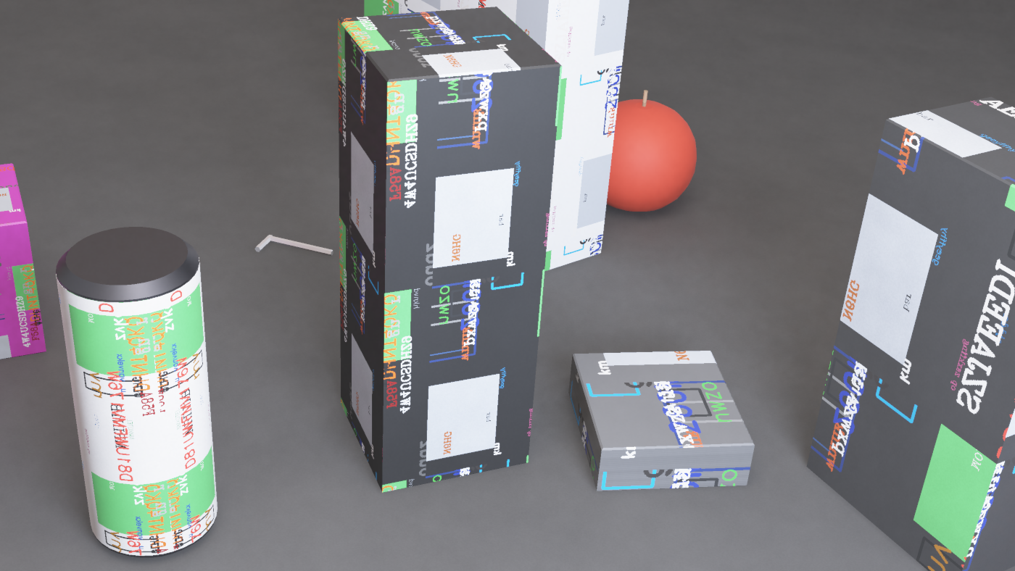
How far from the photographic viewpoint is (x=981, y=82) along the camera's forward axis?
1.079m

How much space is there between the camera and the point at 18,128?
0.893 meters

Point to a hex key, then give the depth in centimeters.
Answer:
[293, 245], 77.3 centimeters

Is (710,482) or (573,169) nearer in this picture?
(710,482)

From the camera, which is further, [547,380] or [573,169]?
[573,169]

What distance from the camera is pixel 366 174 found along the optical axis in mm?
533

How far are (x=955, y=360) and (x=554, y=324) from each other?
0.249 meters

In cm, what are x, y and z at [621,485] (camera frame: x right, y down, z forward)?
(5.3, 9.3, 59.7)

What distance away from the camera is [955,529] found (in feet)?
1.787

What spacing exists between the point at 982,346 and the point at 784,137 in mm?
468

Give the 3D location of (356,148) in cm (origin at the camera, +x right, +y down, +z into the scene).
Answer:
(-6.3, -5.7, 54.2)

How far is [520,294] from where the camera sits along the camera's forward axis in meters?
0.559

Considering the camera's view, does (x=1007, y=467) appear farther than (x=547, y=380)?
No

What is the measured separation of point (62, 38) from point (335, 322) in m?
0.480

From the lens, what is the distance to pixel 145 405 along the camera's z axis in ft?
1.638

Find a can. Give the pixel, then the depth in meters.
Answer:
[140, 388], 0.495 meters

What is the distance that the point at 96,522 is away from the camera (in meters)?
0.539

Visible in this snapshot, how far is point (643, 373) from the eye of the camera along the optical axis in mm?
638

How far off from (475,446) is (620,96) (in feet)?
1.573
